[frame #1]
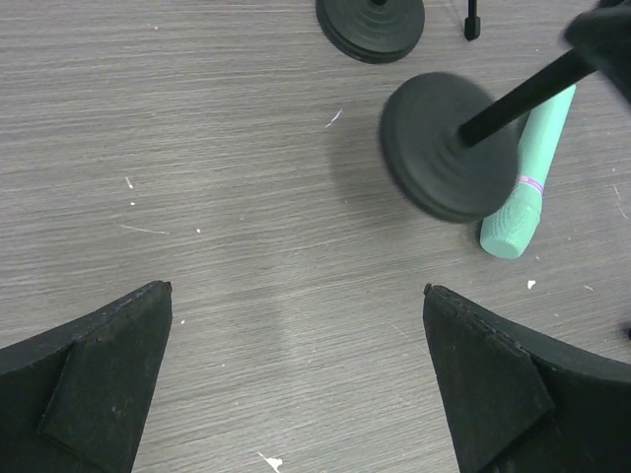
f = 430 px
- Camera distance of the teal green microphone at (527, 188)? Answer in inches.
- roughly 14.9 inches
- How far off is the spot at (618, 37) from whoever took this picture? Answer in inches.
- roughly 7.1 inches
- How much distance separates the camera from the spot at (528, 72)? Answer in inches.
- roughly 18.0 inches
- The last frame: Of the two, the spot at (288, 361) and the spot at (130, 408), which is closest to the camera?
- the spot at (130, 408)
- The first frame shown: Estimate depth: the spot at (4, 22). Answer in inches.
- roughly 13.3 inches
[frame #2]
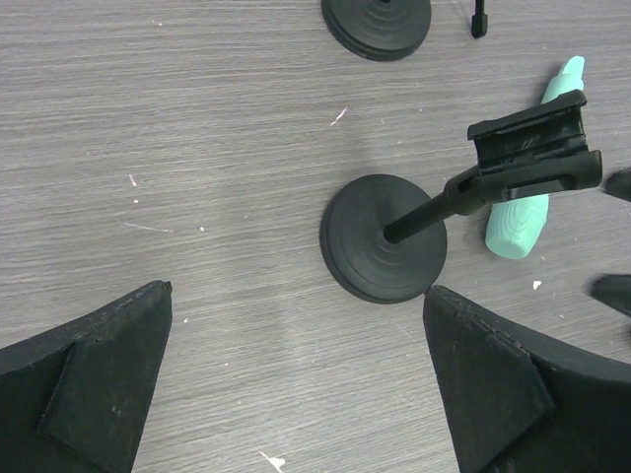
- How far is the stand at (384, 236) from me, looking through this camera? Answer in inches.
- roughly 13.9 inches
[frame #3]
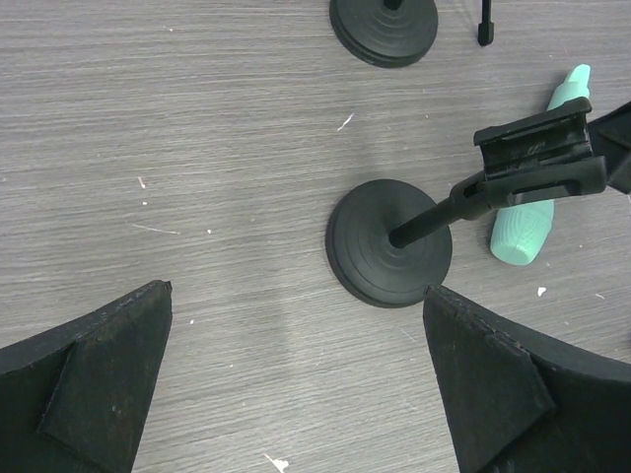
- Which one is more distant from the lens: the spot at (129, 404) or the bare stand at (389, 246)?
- the bare stand at (389, 246)
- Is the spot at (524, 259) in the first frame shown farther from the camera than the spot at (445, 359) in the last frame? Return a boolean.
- true
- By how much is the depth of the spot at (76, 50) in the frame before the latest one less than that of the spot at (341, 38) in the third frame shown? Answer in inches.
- 2.4 inches
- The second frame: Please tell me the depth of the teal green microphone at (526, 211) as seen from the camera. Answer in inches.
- roughly 14.2 inches
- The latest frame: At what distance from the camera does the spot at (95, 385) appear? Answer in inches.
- roughly 3.7 inches
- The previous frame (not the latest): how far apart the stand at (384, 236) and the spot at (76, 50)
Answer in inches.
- roughly 11.7 inches
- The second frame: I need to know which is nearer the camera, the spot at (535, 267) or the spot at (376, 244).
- the spot at (376, 244)
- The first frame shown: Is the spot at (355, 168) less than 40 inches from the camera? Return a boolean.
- true
